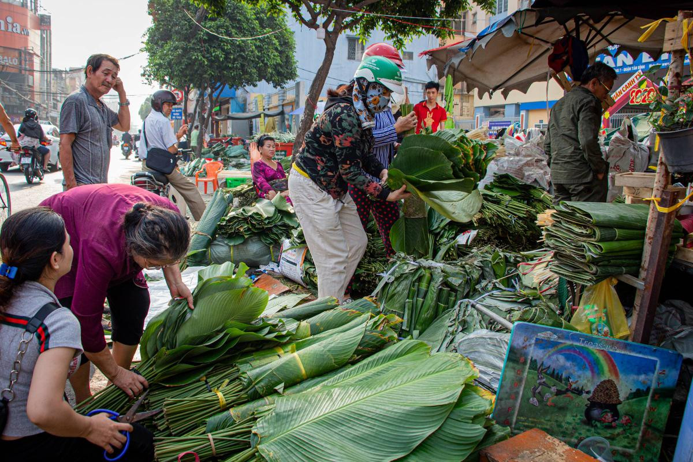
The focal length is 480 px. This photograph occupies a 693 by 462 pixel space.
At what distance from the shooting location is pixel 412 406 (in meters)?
1.73

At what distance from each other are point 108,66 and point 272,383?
309 centimetres

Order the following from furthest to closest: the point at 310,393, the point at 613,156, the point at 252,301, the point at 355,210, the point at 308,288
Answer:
the point at 613,156, the point at 308,288, the point at 355,210, the point at 252,301, the point at 310,393

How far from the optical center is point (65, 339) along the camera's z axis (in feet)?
5.04

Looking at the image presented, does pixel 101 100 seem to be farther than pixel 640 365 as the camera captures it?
Yes

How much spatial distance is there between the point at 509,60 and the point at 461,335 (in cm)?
597

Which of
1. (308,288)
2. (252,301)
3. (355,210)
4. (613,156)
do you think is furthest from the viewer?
(613,156)

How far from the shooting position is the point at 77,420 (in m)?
1.57

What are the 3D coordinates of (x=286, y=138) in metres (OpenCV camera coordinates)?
(-2.36, -3.63, 18.70)

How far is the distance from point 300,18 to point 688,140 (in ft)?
32.3

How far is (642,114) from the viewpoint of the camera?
8172mm

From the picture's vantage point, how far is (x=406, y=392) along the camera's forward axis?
1813 millimetres

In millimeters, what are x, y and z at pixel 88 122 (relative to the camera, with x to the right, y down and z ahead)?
(-2052, -864, 3795)

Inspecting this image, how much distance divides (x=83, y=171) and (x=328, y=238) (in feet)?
6.90

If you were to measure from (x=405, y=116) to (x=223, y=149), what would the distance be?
19.0m

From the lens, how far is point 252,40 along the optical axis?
23125 millimetres

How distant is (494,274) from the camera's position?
11.4 ft

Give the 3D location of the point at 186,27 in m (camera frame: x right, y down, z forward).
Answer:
(-7.38, -9.41, 22.09)

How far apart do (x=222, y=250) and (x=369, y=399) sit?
11.9ft

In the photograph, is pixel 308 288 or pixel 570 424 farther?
pixel 308 288

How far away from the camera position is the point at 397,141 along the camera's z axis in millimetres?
4277

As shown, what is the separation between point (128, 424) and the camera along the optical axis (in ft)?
5.78

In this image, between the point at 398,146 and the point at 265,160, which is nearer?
the point at 398,146
